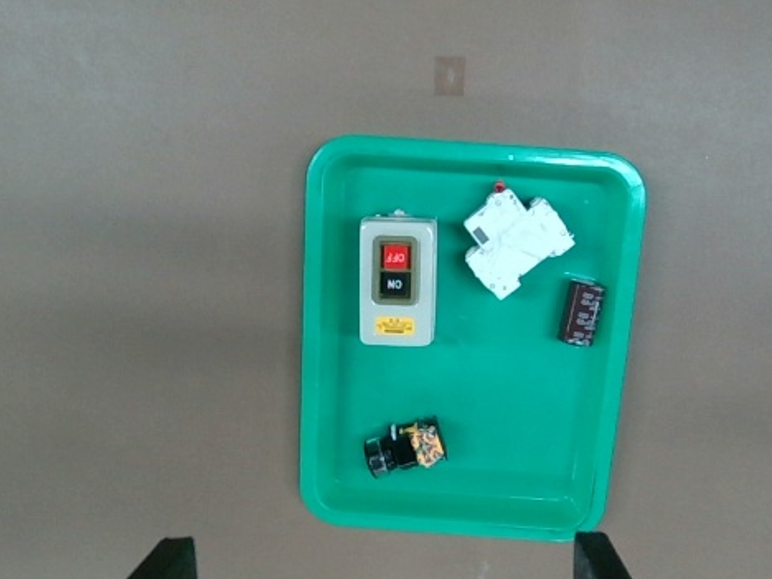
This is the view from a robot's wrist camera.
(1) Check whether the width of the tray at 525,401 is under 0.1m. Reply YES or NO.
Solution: NO
